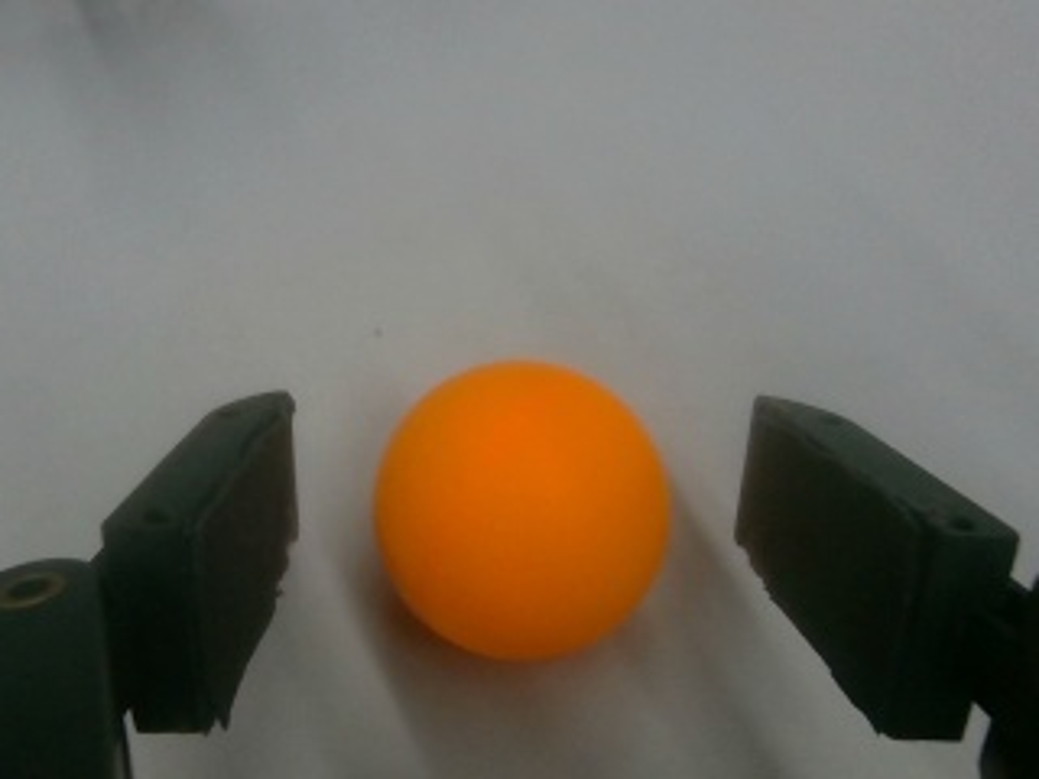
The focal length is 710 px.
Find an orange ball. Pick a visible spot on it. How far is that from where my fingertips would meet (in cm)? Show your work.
Where the fingertips would meet: pixel (509, 430), depth ≈ 11.2 cm
Orange ball: pixel (534, 517), depth ≈ 8.4 cm
Forward = object depth − fingertip depth = 8.4 − 11.2 = -2.8 cm
Right of the fingertips ≈ 0.1 cm
Down from the fingertips ≈ 0.9 cm
Total distance = √(forward² + right² + down²) = √((-2.8)² + 0.1² + 0.9²) = 2.9 cm
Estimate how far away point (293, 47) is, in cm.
17.7
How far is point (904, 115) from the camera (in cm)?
16.1
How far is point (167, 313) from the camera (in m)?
0.142
